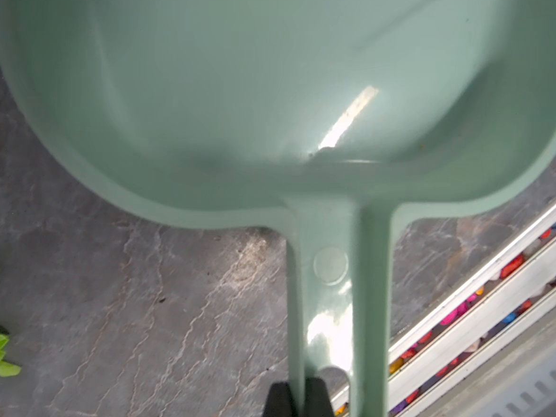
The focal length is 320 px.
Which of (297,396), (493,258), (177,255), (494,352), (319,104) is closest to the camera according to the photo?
(297,396)

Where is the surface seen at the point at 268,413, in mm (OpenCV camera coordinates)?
(-2, 48, 78)

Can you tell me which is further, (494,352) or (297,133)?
(494,352)

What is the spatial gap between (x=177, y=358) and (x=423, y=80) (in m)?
0.152

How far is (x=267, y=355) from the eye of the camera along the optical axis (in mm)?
158

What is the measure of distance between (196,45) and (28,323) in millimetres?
127

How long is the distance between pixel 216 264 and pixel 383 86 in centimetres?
9.0

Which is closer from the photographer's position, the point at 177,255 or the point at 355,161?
the point at 355,161

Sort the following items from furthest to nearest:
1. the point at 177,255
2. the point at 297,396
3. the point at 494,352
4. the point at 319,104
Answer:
the point at 494,352, the point at 177,255, the point at 319,104, the point at 297,396

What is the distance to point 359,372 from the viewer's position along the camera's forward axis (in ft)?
0.305

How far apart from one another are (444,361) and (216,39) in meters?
0.193

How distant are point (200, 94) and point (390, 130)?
0.064 m

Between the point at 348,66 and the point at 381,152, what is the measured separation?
2.9 cm

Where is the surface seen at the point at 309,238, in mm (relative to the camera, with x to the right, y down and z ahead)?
(9, 8, 87)

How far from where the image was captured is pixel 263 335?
6.01 inches

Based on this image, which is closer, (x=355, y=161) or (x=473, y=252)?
(x=355, y=161)

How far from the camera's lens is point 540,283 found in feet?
0.542

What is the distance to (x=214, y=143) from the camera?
0.338ft

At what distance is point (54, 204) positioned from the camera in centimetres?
11.8

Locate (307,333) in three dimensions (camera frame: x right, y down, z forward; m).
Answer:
(0.009, 0.033, 0.089)

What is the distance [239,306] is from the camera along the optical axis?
145 millimetres

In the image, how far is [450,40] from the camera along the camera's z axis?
0.107 m

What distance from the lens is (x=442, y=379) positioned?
0.615 feet
